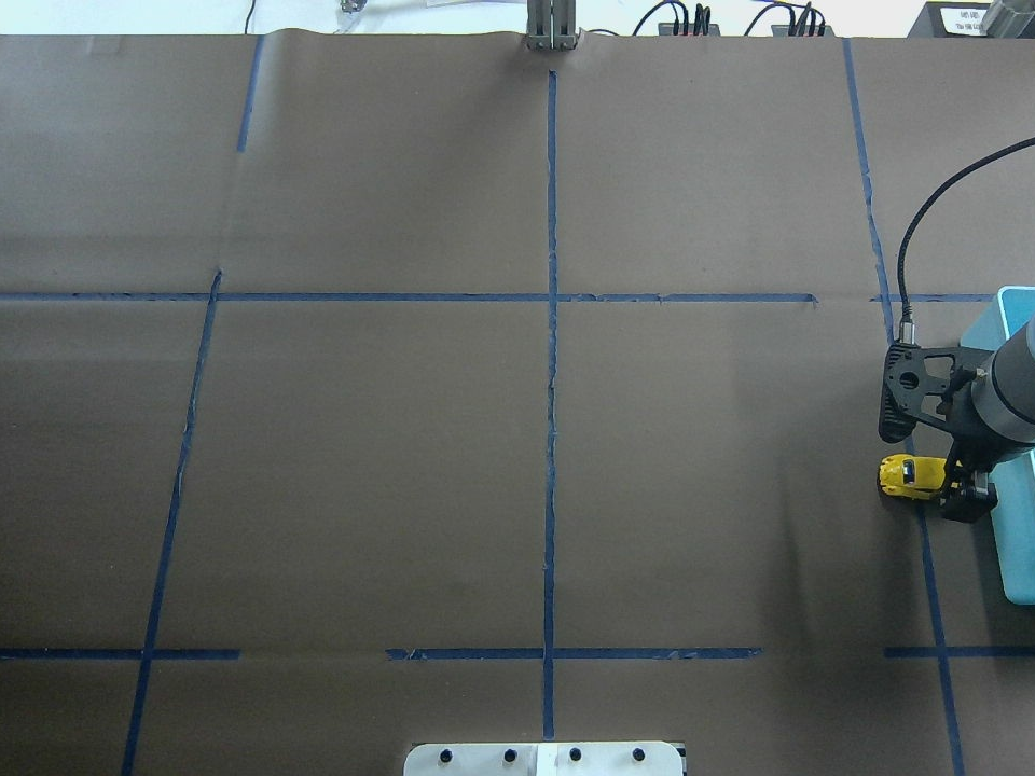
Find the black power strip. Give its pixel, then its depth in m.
(814, 24), 1.130 m
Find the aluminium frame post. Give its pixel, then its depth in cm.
(550, 24), 99.0 cm
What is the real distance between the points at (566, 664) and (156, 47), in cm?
96.9
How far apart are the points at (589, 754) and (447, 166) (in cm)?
70.0
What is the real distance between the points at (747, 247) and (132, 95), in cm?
82.9
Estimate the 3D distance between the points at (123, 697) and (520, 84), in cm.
84.9
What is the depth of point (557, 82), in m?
1.02
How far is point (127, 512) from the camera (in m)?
0.80
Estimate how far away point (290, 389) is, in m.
0.86
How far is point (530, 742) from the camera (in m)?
0.72
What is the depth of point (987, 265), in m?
0.92
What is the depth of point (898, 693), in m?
0.74
